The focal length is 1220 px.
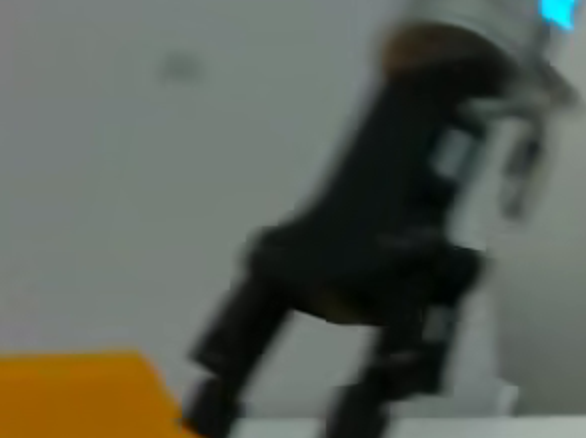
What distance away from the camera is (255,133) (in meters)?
0.846

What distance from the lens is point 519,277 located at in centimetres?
247.1

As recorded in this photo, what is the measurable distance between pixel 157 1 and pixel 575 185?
1701 millimetres

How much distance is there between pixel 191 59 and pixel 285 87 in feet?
0.227

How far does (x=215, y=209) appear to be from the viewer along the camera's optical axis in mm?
857

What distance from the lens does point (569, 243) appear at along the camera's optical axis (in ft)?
8.021

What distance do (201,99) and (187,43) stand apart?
0.131ft

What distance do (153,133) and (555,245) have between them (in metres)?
1.706

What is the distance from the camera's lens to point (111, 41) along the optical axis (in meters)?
0.856

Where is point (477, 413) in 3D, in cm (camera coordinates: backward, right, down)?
(-84.5, 12.3, 13.2)

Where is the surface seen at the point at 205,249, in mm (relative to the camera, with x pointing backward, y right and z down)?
(-862, -62, 21)

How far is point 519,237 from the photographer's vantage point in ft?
8.064

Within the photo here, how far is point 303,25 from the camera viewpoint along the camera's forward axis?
0.832 metres

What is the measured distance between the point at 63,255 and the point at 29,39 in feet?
0.522

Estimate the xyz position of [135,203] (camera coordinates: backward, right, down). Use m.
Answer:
(-0.867, -0.113, -0.012)

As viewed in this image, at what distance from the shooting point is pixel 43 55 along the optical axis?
0.865 meters

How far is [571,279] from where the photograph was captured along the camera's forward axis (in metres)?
2.454

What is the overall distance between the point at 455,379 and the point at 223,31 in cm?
28.5
